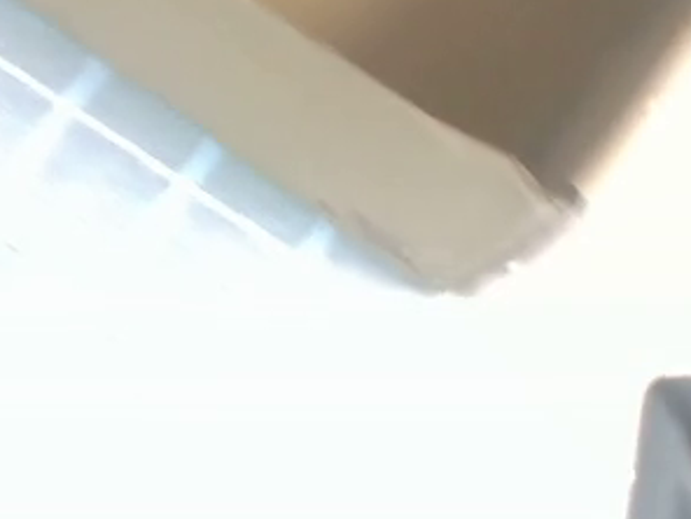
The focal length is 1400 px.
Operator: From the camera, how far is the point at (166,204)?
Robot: I'd estimate 461 mm.
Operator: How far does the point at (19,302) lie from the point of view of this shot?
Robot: Depth: 444 mm.
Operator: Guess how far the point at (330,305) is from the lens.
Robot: About 464 mm from the camera.
